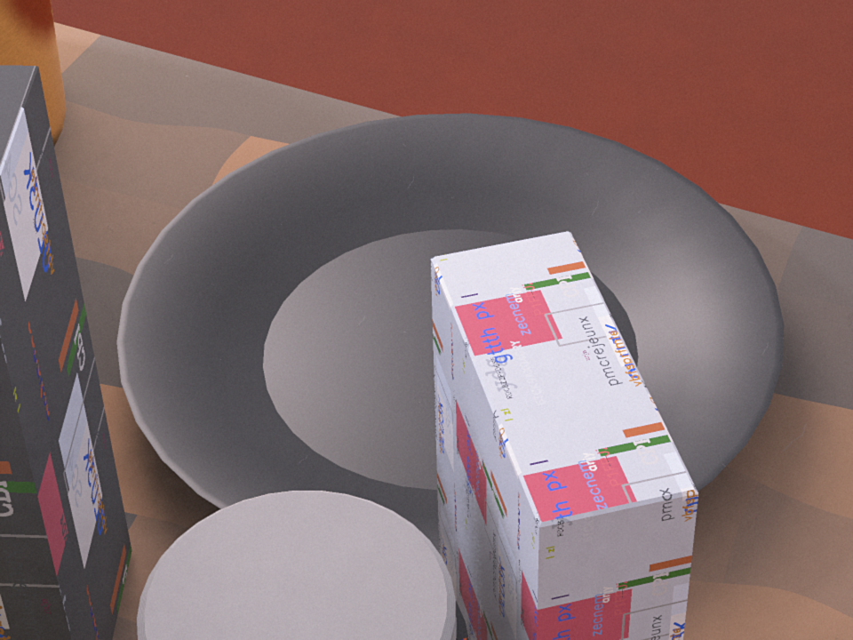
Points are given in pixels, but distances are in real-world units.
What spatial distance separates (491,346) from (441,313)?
30 millimetres

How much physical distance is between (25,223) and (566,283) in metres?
0.145

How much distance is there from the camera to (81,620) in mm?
598

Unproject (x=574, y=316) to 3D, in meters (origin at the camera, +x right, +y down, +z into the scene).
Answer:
(0.037, -0.001, 0.491)

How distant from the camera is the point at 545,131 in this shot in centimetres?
80.0

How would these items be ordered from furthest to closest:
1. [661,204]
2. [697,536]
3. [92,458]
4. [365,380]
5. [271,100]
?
[271,100] > [661,204] > [365,380] > [697,536] > [92,458]

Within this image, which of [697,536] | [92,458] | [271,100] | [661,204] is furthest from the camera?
[271,100]

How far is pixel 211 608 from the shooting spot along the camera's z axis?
0.469 meters

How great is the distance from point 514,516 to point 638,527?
0.032 meters

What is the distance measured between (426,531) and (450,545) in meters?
0.088

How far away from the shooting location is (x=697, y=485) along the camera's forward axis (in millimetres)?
656

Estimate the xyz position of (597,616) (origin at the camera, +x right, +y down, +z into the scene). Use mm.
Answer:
(41, 71, 469)

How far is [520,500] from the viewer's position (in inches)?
17.98

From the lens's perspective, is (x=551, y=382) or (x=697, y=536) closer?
(x=551, y=382)

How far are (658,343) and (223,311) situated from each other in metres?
0.164

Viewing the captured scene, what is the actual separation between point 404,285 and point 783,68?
1.576 metres

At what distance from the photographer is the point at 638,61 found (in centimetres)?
227.1

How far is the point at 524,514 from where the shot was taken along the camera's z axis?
455 mm

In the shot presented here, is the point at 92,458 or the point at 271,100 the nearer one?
the point at 92,458

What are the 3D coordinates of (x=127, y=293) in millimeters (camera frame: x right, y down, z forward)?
(-111, -10, 733)

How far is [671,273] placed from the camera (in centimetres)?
75.1

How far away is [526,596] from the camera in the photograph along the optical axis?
1.546 ft
